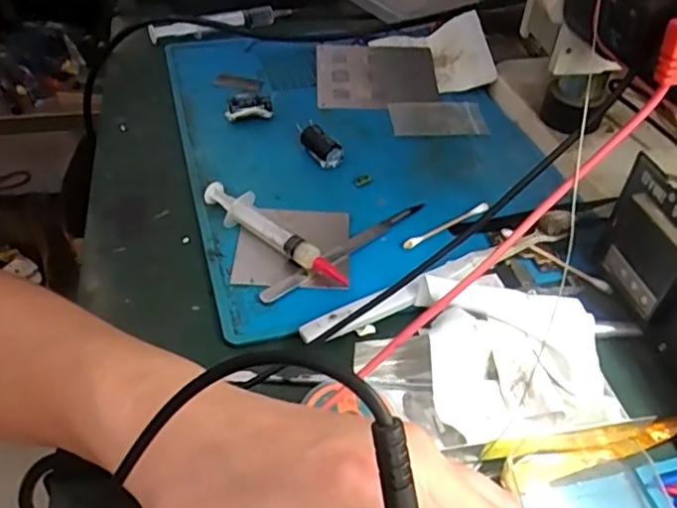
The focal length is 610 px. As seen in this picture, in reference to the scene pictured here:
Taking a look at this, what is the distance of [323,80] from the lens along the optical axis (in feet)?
1.623

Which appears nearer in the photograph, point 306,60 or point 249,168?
point 249,168

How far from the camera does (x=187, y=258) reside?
355 mm

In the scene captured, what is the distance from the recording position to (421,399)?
0.292 metres

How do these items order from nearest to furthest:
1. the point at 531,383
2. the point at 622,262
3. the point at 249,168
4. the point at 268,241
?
1. the point at 531,383
2. the point at 622,262
3. the point at 268,241
4. the point at 249,168

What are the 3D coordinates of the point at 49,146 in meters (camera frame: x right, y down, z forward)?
(-0.647, -0.241, 1.356)

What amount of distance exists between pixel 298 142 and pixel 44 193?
1321mm

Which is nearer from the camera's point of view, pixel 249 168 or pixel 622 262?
pixel 622 262

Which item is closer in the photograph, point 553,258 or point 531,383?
point 531,383

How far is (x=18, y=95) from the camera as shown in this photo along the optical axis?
94.2 centimetres

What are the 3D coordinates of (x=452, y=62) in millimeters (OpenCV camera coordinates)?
(96, -162, 512)

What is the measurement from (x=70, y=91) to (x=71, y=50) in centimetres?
7.5

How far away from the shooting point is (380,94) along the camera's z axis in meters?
0.495

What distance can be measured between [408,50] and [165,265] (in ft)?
0.977

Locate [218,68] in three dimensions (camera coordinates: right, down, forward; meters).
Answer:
(-0.102, -0.158, 0.517)

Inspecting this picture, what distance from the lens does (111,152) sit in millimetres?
429

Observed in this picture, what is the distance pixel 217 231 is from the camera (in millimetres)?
371

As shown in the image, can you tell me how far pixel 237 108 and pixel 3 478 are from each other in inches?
35.85

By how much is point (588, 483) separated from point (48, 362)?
227 mm

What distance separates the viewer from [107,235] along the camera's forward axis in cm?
36.7

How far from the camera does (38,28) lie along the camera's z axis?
958mm

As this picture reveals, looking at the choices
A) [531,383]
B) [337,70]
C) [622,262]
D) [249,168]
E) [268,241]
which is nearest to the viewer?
[531,383]

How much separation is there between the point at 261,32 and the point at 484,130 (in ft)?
0.809
